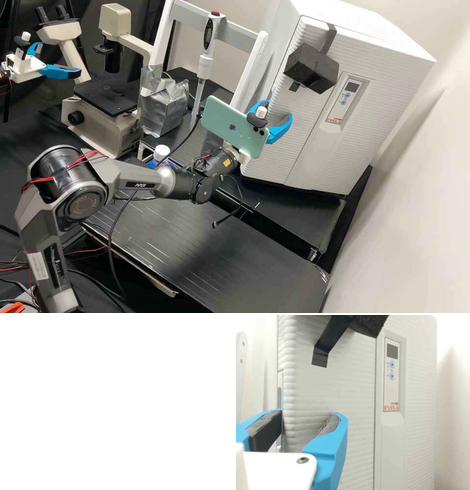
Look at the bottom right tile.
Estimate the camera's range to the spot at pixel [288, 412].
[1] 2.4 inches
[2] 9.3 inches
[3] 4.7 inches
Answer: [3]
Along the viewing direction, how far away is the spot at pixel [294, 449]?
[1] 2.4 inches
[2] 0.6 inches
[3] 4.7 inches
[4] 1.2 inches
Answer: [3]
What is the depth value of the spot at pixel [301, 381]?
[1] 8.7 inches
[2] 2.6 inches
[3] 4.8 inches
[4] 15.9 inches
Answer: [3]
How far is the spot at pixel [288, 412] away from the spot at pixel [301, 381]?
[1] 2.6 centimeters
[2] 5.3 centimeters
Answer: [1]
